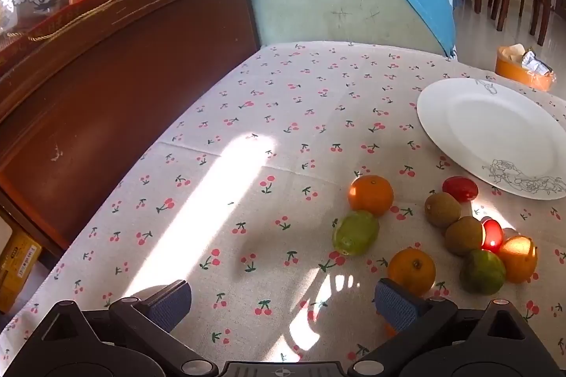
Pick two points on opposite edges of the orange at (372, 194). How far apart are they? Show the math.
True size ≈ 3.4 cm
Edges: (349, 188), (393, 201)
Size in pixels = √((393 − 349)² + (201 − 188)²) = 46 px
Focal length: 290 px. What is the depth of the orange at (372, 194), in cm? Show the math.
Distance = focal length × true size ÷ size in pixels = 290 × 3.4 ÷ 46 = 21.4 cm
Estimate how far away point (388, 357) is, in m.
0.064
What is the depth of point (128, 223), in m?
0.244
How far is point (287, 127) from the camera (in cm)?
29.3
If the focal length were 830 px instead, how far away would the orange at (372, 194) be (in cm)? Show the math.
Distance = focal length × true size ÷ size in pixels = 830 × 3.4 ÷ 46 = 61.3 cm
